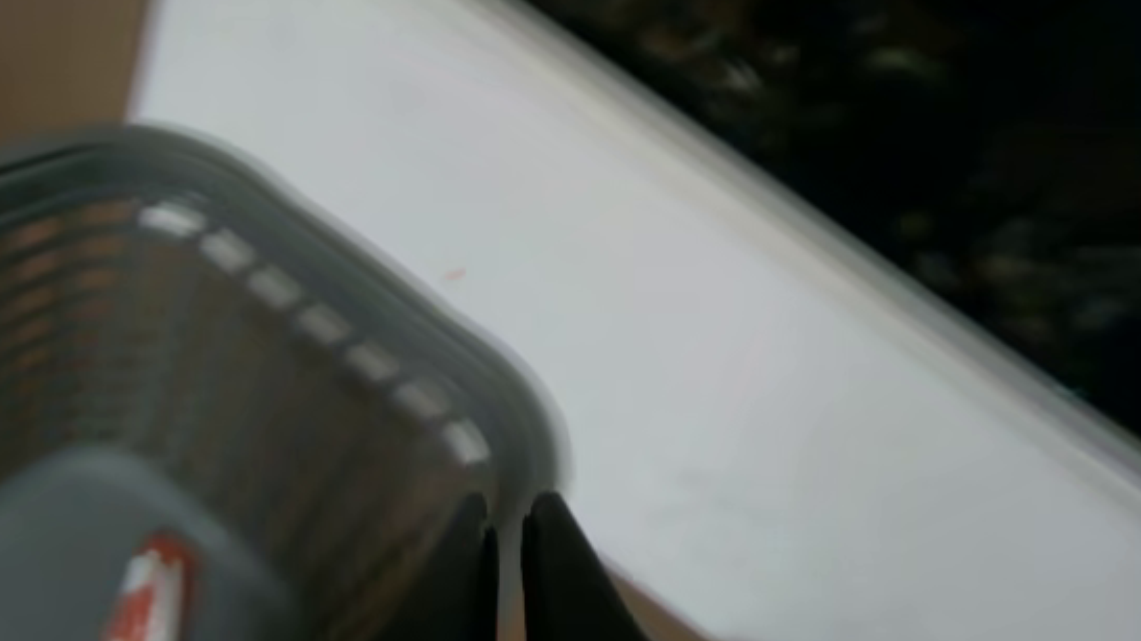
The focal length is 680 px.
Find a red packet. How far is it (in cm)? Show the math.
Location: (145, 633)
Opposite edges: (120, 595), (182, 619)
Apparent size = √((182 - 120)² + (619 - 595)²) = 66 px
Actual size ≈ 3.9 cm
Depth = focal length · actual size / apparent size = 680 · 3.9 / 66 = 40.2 cm
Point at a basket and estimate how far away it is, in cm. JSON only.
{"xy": [134, 362], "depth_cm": 43.3}
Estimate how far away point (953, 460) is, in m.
0.512
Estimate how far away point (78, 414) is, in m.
0.446
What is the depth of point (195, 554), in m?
0.463
